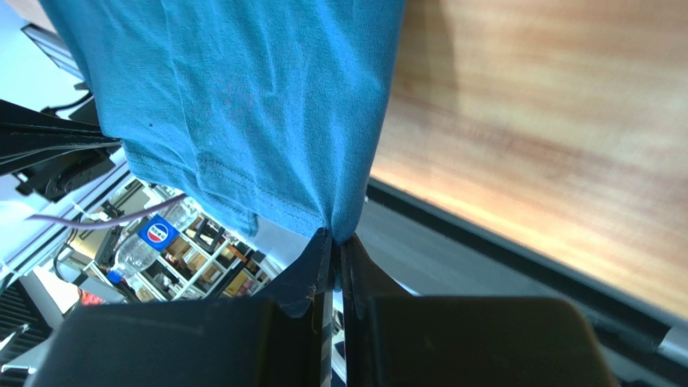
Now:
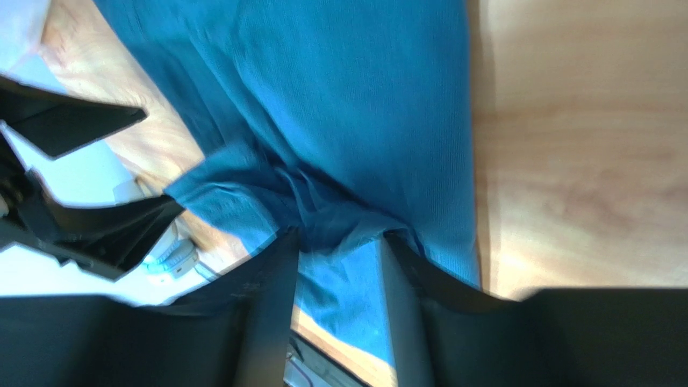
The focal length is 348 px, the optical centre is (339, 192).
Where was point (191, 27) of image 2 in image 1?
out of view
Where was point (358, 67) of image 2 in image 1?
out of view
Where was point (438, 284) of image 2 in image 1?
on the gripper
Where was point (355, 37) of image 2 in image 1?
out of view
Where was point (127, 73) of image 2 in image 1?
out of view
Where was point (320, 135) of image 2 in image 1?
out of view
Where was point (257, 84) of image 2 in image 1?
out of view
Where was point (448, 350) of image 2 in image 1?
on the gripper
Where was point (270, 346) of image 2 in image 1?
on the gripper
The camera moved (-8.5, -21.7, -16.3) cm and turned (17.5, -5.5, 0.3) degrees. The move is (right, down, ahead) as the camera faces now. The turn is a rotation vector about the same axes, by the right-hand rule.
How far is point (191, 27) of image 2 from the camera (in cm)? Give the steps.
Same point in image 1: out of view, so can't triangulate
Depth ≈ 17.0 cm
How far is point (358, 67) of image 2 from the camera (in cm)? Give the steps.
Same point in image 1: out of view, so can't triangulate
Depth ≈ 12.2 cm
